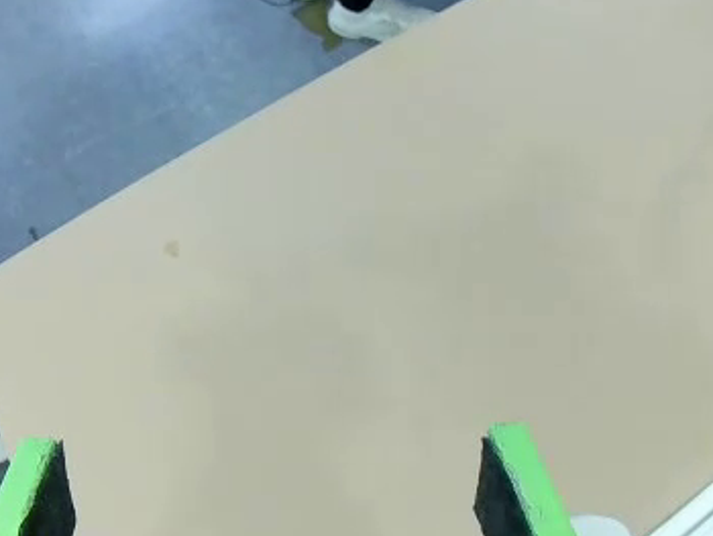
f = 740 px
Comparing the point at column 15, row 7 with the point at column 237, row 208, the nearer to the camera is the point at column 237, row 208.
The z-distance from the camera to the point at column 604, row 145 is 30.4 in.
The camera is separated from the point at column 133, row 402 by 28.0 in.
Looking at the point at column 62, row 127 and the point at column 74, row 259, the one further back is the point at column 62, row 127.
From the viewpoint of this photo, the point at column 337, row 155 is 31.5 in away.
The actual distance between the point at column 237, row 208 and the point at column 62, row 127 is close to 55.8 in.
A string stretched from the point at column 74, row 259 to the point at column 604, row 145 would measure 23.5 in.
